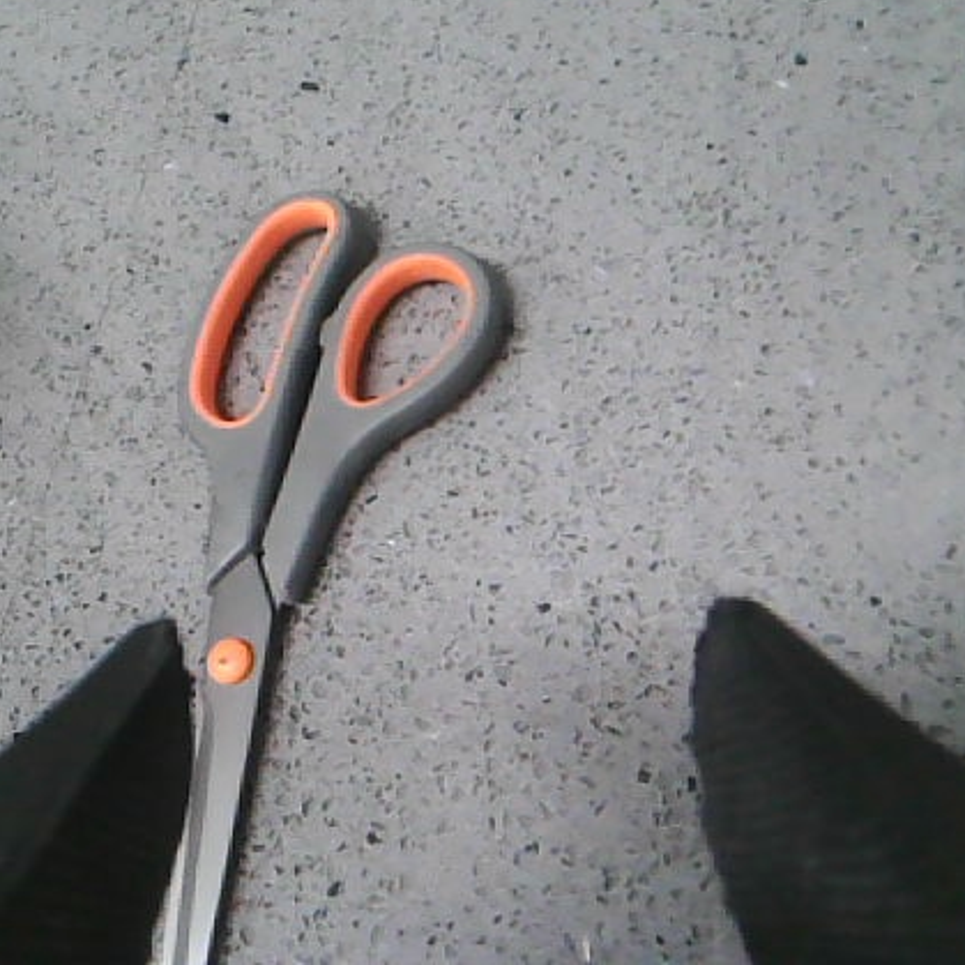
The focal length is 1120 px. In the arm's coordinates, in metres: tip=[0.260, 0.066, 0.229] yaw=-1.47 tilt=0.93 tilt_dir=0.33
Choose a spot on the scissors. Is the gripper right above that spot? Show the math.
Scissors: at (289, 459)
Going straight down, the gripper lands at: (636, 855)
Error right in the picture ≈ -0.070 m
Error up in the picture ≈ 0.090 m
Picture right, in the arm's axes = (cos(yaw), sin(yaw)) = (cos(-1.47), sin(-1.47)) = (0.101, -0.995)
Picture up, in the arm's axes = (-sin(yaw), cos(yaw)) = (0.995, 0.101)
Move = error right × picture right + error up × picture up = -0.070 × (0.101, -0.995) + 0.090 × (0.995, 0.101) = (0.082, 0.079) m
Target = tip + move = (0.260, 0.066) + (0.082, 0.079) = (0.342, 0.145) m
Distance to move = √(0.082² + 0.079²) = 0.114 m
Lined up (within 0.02 m)? 0.114 ≥ 0.02, so no
